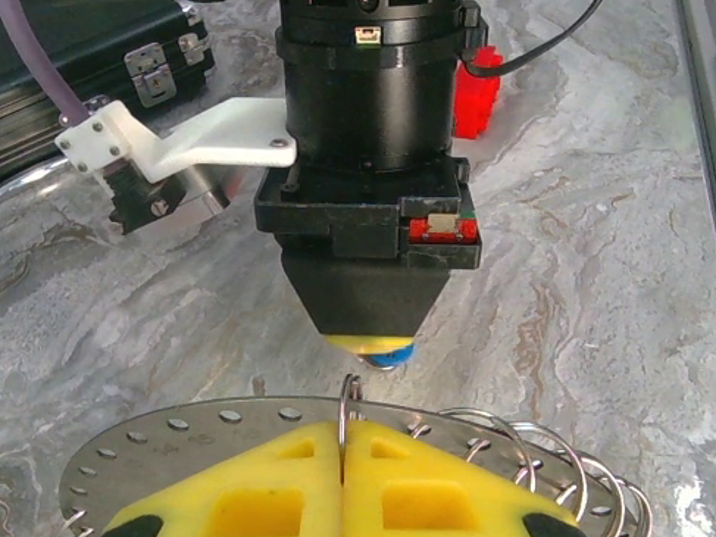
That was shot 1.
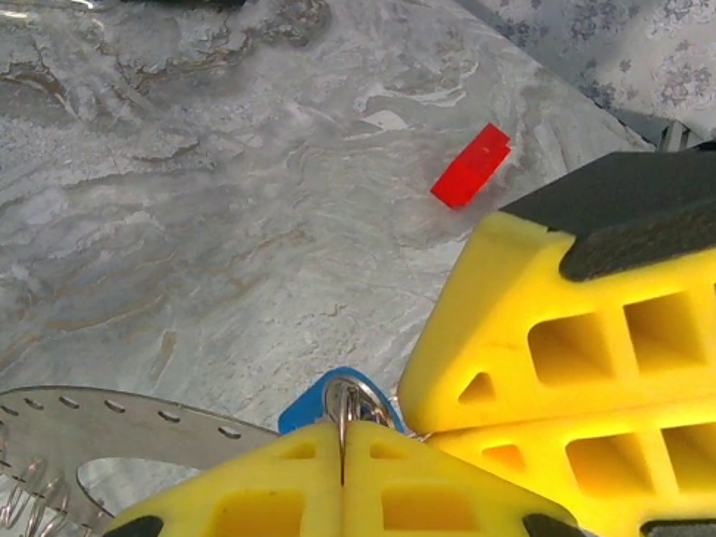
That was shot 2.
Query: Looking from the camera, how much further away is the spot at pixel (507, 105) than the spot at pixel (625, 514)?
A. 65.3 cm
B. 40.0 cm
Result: B.
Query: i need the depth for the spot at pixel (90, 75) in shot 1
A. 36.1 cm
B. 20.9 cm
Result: A.
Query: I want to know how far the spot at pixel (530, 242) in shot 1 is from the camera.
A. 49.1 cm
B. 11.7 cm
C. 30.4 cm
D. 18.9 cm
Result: C.
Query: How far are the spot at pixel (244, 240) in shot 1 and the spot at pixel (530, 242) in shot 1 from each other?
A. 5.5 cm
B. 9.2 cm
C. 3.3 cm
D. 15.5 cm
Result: D.
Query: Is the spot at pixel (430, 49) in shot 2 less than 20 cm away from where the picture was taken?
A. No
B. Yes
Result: A.
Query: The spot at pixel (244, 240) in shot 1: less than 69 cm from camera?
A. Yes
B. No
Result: A.
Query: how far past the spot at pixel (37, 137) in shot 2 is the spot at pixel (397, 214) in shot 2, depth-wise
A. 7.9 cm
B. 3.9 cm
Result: A.
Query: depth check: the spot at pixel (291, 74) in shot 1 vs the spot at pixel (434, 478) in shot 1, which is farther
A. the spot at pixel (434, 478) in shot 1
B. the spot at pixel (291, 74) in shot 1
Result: B.
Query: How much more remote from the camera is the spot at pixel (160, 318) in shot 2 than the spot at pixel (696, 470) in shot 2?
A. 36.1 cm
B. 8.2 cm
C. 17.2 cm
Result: C.
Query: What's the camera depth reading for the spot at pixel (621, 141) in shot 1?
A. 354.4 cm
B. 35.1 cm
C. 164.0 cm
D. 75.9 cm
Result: B.
